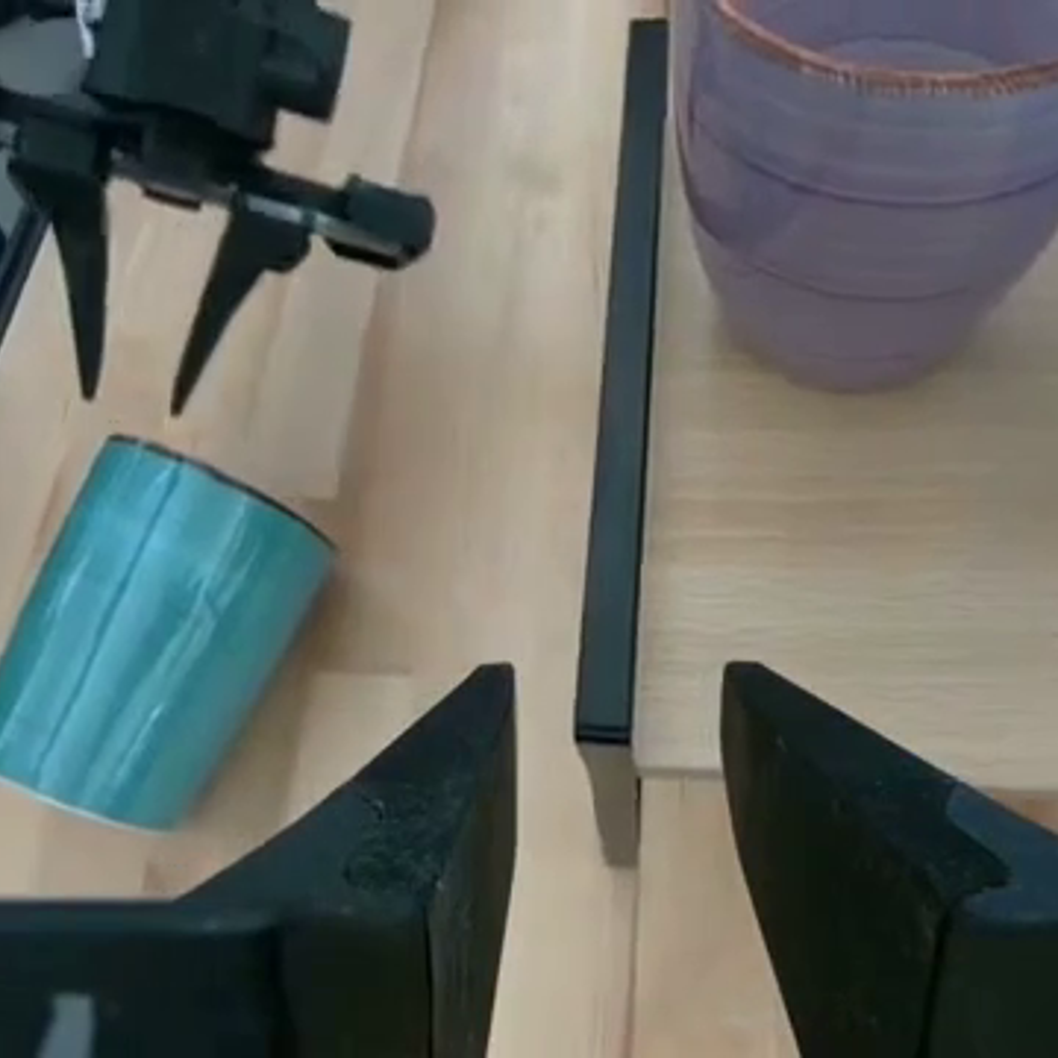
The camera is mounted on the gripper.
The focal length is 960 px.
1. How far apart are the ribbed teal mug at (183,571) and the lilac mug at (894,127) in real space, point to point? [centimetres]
about 24.7 centimetres
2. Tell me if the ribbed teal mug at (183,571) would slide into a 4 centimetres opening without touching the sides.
no
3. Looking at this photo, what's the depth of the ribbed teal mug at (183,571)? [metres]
about 0.314 metres
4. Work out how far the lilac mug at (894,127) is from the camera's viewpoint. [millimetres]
about 163 millimetres
